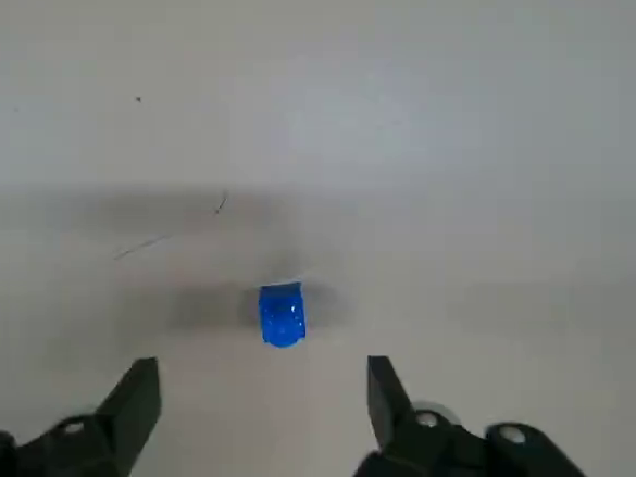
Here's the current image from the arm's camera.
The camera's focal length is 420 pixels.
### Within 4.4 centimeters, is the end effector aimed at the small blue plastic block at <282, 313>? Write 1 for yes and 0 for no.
1

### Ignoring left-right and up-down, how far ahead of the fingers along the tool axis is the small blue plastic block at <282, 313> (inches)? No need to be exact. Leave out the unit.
4

